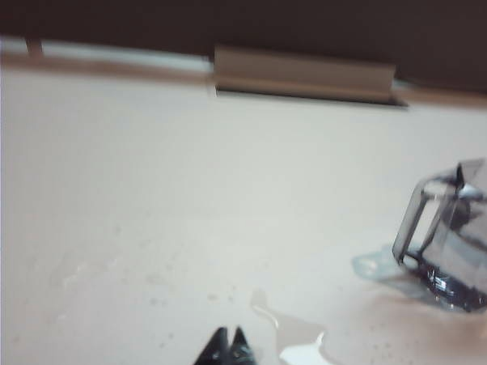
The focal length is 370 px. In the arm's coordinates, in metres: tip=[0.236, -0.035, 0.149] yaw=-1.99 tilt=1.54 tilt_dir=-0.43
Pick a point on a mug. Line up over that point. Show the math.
Mug: pixel (460, 243)
Going straight down, the gripper lands: below the picture
Error right in the picture ≈ 0.159 m
Error up in the picture ≈ 0.153 m
Picture right, in the arm's axes = (cos(yaw), sin(yaw)) = (cos(-1.99), sin(-1.99)) = (-0.407, -0.913)
Picture up, in the arm's axes = (-sin(yaw), cos(yaw)) = (0.913, -0.407)
Move = error right × picture right + error up × picture up = 0.159 × (-0.407, -0.913) + 0.153 × (0.913, -0.407) = (0.075, -0.207) m
New position = tip + move = (0.236, -0.035) + (0.075, -0.207) = (0.311, -0.242) m
Length of the move = √(0.075² + (-0.207)²) = 0.220 m
Lined up before moving (within 0.02 m)? 0.220 ≥ 0.02, so no
